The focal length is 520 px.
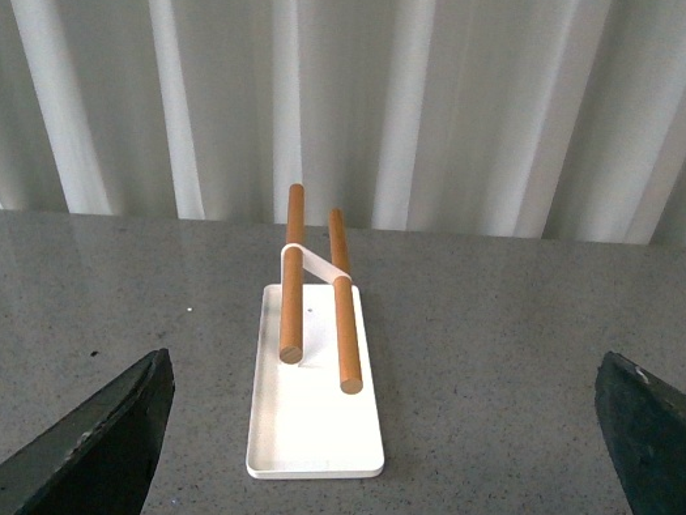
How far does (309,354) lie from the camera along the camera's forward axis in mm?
510

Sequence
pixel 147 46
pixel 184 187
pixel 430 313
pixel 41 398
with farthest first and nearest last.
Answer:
pixel 184 187 → pixel 147 46 → pixel 430 313 → pixel 41 398

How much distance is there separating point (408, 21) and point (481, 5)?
0.086m

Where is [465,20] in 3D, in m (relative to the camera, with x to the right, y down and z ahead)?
(0.140, -0.271, 0.599)

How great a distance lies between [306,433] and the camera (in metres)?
0.428

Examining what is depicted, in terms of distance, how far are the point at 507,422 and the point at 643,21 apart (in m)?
0.494

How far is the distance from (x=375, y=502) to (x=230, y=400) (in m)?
0.154

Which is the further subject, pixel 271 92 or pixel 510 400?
pixel 271 92

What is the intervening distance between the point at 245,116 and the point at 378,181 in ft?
0.648

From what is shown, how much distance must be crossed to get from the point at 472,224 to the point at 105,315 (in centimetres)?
50.7

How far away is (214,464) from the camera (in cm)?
39.8

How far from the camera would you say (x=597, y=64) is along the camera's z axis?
650mm

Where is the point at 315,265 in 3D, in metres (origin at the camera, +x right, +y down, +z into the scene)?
(-0.022, 0.007, 0.425)

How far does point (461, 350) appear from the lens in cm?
53.0

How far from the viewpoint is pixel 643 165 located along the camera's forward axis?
2.231 feet

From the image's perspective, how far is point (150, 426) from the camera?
0.291 ft

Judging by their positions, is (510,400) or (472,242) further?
(472,242)

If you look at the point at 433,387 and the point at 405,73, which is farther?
the point at 405,73

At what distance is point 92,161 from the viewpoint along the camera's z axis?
27.10 inches

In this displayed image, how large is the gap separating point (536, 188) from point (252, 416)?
19.26 inches

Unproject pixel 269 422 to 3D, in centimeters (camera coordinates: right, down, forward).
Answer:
(-6.2, 13.9, 43.6)

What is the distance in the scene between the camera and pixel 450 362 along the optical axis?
51.6 centimetres

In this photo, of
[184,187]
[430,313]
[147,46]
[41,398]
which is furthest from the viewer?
[184,187]
